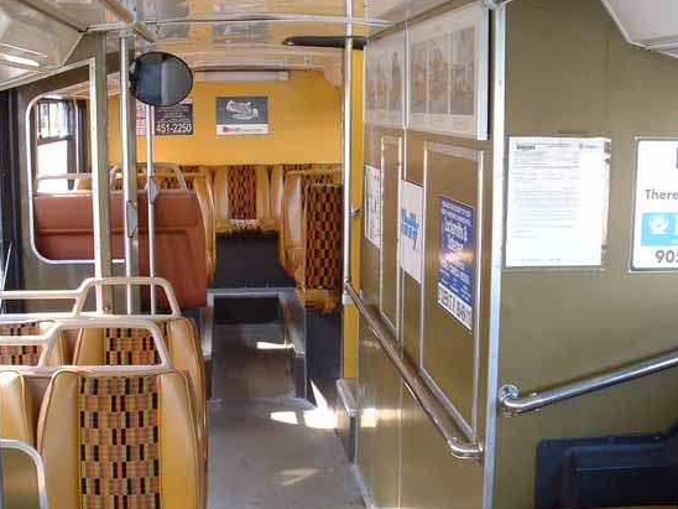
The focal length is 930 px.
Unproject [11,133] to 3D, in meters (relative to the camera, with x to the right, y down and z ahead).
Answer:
(-1.74, -0.65, 4.89)

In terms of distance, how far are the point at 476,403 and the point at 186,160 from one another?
6824 mm

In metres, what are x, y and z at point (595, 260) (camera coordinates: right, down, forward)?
(0.70, 0.02, 2.56)

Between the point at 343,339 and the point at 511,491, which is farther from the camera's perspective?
the point at 343,339

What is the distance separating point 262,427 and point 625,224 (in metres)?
3.42

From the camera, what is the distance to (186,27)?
4458mm

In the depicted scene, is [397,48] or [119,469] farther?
[397,48]

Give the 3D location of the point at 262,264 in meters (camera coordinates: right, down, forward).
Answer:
(-0.70, 0.09, 8.55)

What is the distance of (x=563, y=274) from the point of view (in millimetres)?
2555

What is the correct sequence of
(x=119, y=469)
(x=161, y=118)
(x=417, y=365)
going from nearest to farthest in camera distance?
1. (x=119, y=469)
2. (x=417, y=365)
3. (x=161, y=118)

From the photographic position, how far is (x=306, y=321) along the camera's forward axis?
6.06 meters

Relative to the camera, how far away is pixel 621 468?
2.68 meters

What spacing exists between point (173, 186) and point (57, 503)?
5.48 meters

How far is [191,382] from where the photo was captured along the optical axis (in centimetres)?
310

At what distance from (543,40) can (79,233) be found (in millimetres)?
3226

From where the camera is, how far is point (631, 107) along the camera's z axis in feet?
8.17

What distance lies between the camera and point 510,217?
249 centimetres

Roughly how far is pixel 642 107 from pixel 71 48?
267cm

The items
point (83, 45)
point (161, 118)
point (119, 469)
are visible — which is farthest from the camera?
point (161, 118)

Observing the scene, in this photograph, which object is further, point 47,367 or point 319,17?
point 319,17

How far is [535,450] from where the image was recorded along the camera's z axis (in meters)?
2.64

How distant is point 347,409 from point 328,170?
3373 millimetres

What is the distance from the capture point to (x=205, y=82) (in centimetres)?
894
